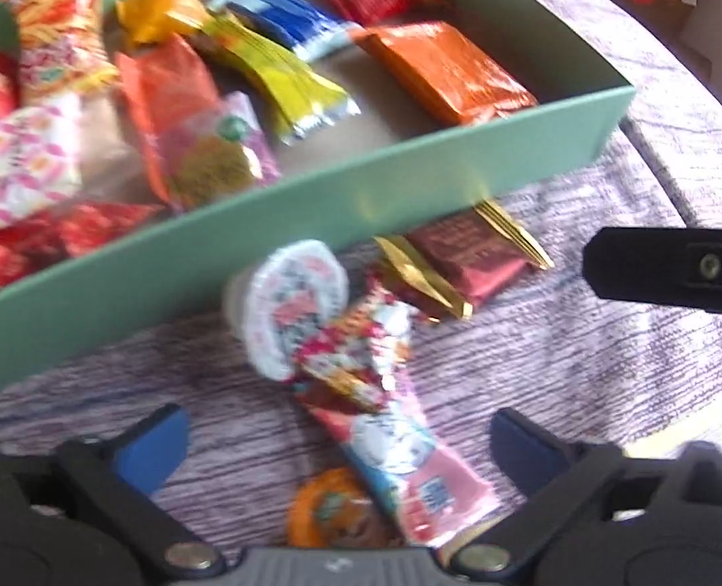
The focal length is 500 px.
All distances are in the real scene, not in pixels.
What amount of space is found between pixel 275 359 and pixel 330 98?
0.420ft

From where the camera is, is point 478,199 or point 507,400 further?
point 478,199

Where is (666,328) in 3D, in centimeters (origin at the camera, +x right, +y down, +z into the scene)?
(14.8, 1.7, 20.8)

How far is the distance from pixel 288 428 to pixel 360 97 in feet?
0.58

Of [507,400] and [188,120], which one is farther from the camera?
[188,120]

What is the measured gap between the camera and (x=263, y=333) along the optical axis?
16.2 centimetres

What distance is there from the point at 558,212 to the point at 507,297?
6.1cm

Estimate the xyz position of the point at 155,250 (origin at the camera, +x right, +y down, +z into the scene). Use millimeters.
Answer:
(-64, -13, 148)

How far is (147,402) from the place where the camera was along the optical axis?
0.566ft

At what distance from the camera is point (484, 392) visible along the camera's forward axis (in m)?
0.19

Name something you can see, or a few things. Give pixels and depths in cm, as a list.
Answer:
- white round jelly cup (288,306): 16.9 cm
- pink Hello Kitty packet (385,437): 16.1 cm
- green box (223,262): 17.3 cm
- small orange round snack (332,511): 15.0 cm
- pink-patterned packet (23,169): 17.7 cm
- brown gold-edged bar (466,260): 20.4 cm

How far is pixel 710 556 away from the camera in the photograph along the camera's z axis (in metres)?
0.05

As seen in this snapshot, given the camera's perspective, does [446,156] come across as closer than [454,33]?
Yes

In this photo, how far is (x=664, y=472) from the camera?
0.245 feet

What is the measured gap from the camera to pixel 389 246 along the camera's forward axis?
0.20 metres

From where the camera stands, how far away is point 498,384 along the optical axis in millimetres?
192

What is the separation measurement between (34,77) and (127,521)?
0.24 meters

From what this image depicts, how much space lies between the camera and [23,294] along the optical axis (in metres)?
0.13
